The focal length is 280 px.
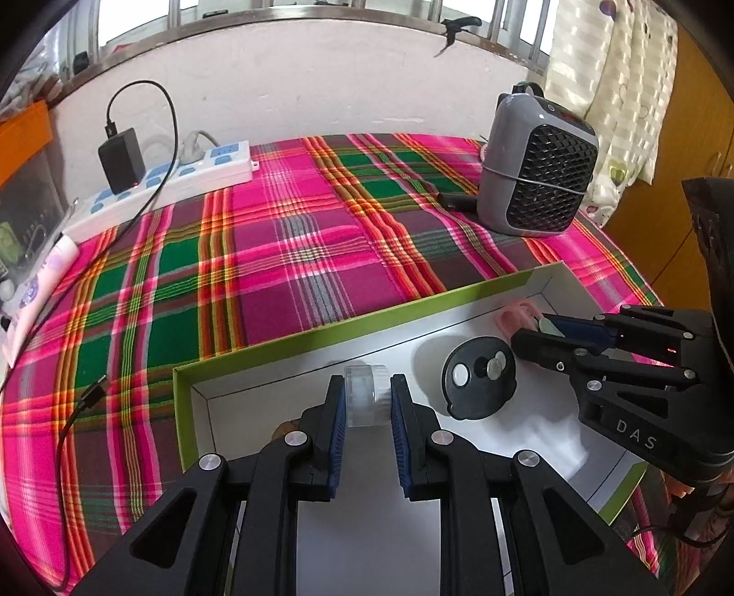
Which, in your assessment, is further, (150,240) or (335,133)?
(335,133)

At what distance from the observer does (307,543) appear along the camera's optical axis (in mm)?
89

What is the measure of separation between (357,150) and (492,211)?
0.205 metres

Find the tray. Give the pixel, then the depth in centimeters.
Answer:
[295,341], 11.6 centimeters

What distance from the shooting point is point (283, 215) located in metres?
0.220

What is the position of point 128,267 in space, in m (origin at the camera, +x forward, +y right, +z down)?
(0.173, -0.201, -0.037)

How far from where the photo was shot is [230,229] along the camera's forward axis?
0.668 feet

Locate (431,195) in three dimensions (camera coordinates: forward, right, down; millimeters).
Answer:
(265, 66, -118)

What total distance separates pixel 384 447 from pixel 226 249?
6.76 inches

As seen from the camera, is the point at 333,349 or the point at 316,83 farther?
the point at 316,83

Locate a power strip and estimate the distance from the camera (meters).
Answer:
[165, 184], 0.213 meters

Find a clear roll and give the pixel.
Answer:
(366, 400)

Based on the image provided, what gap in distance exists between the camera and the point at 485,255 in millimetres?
213

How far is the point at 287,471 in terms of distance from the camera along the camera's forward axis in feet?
0.207

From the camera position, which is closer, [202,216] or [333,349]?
[333,349]

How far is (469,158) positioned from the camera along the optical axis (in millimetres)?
355

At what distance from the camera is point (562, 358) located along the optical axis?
0.116m

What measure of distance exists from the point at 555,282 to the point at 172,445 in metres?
0.262

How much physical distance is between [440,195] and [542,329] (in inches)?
6.74

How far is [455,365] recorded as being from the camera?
0.125 m
